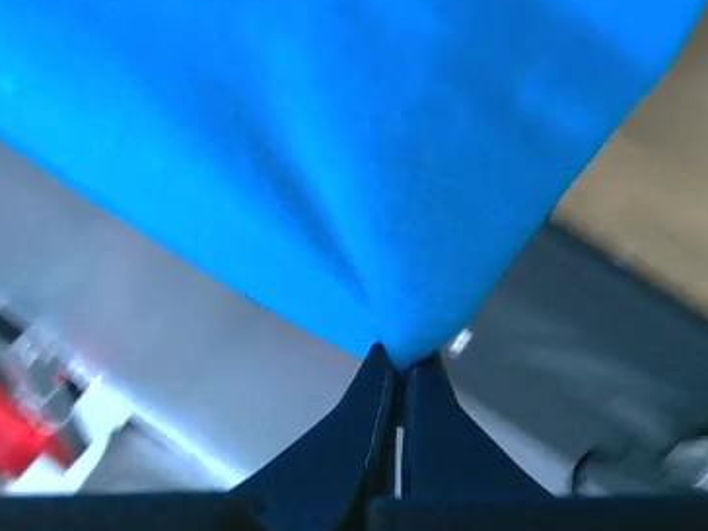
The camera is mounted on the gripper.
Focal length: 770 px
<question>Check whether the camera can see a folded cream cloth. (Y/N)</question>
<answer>N</answer>
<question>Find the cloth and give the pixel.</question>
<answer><296, 37></answer>
